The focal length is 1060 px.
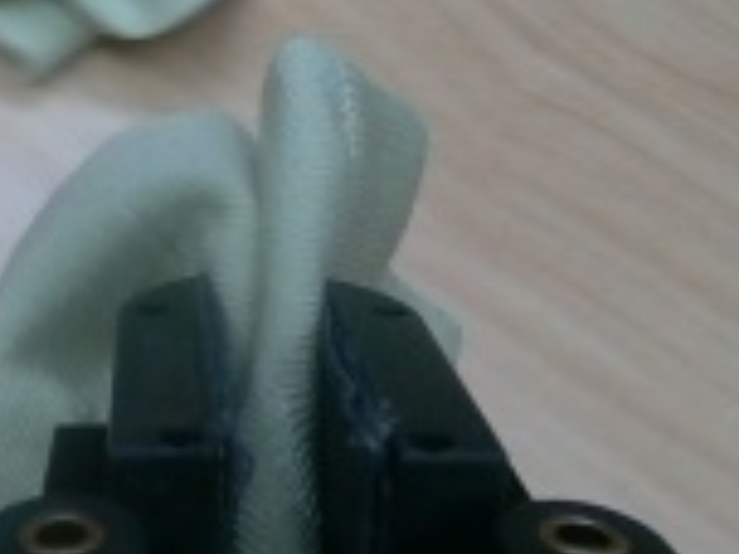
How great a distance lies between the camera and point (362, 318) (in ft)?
0.32

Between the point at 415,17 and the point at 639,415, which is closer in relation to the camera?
the point at 639,415

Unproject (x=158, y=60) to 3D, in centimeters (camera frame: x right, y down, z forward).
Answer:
(-4.9, -5.0, 24.3)

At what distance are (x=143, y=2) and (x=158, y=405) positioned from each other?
0.17m

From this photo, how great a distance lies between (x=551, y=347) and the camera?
22.9 centimetres

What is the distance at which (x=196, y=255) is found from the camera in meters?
0.12

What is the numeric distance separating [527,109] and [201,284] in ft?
0.56

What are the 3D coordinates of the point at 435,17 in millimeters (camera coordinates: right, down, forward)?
(15, -64, 274)

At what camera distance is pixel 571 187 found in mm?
255

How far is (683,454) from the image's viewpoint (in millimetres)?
224

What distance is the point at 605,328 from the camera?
23.6 cm

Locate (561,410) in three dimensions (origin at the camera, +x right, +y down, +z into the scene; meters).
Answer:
(0.037, 0.027, 0.222)

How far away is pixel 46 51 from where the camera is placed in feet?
0.75

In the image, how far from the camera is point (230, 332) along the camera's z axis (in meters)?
0.10

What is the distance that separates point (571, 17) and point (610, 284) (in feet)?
0.26

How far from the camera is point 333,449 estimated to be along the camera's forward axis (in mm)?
89

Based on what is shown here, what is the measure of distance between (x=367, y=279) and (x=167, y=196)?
0.03 metres

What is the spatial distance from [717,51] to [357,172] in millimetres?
202

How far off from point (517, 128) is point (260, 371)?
17.4cm
